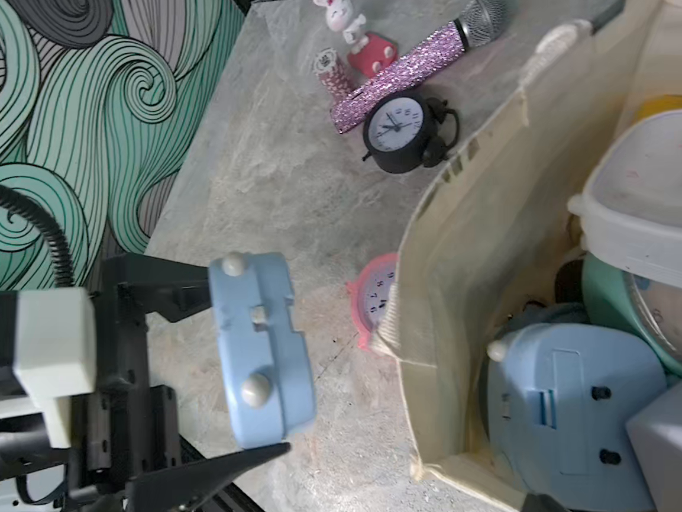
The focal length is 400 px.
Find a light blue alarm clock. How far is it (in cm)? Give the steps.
Location: (265, 334)
Edge pixels: (219, 355), (305, 341)
Apparent size = √((305 - 219)² + (355 - 341)²) = 87 px
True size ≈ 4.0 cm
Depth = focal length · true size / apparent size = 400 · 4.0 / 87 = 18.4 cm
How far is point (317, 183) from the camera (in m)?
0.583
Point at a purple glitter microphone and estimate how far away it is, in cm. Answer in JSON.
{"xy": [413, 63], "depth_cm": 51.8}
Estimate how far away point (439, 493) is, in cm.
40.2
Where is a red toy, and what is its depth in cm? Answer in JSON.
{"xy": [373, 54], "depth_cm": 57.9}
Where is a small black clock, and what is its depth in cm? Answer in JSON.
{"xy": [397, 131], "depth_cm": 49.9}
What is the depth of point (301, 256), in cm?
56.4
